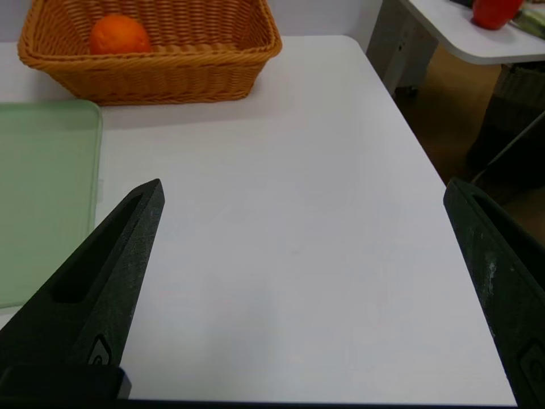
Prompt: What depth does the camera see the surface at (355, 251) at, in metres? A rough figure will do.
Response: Close to 0.37 metres.

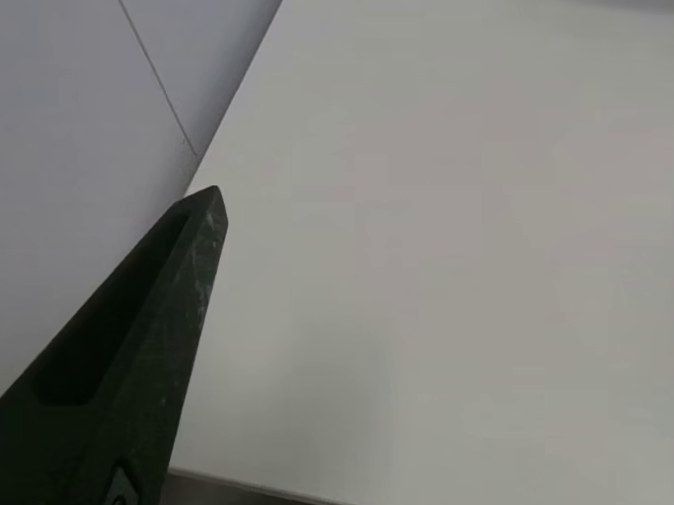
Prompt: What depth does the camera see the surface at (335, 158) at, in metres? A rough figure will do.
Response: Close to 0.42 metres.

